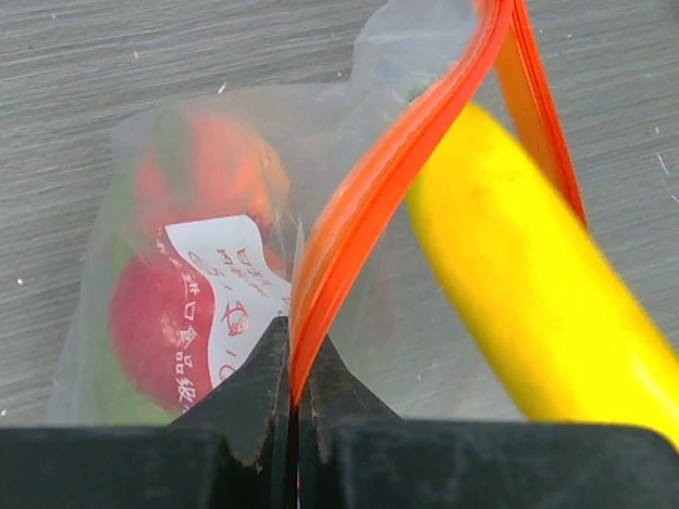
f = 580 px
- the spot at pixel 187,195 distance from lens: 34.2 cm.
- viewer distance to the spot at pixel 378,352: 35.3 cm.
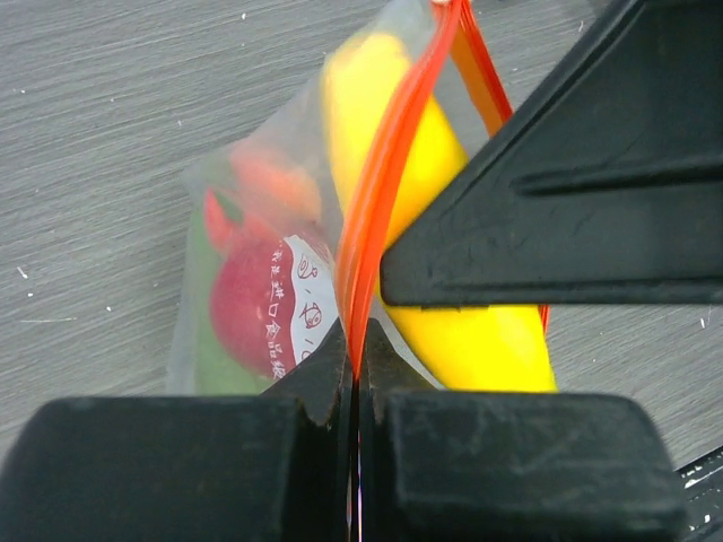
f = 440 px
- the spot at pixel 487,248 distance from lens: 9.3 cm.
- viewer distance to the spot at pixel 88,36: 35.6 cm.
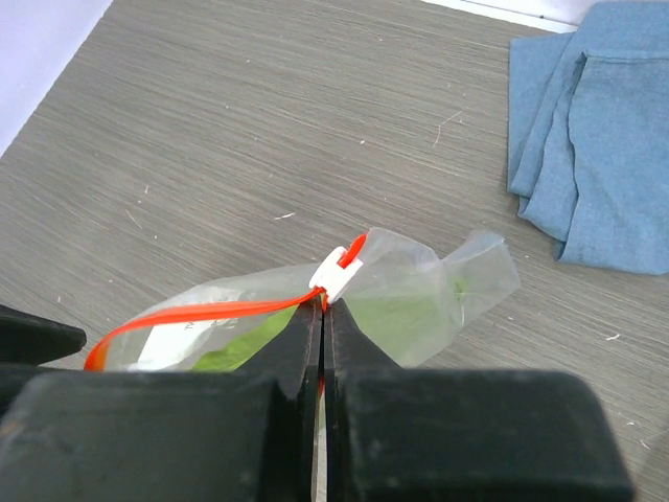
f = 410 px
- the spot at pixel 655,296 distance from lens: 37.1 cm.
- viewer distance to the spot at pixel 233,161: 49.5 cm.
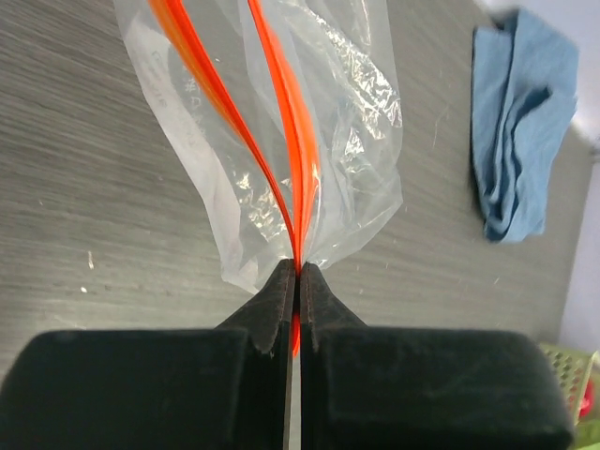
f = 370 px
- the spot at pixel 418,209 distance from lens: 39.9 cm.
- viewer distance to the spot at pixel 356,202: 33.4 cm.
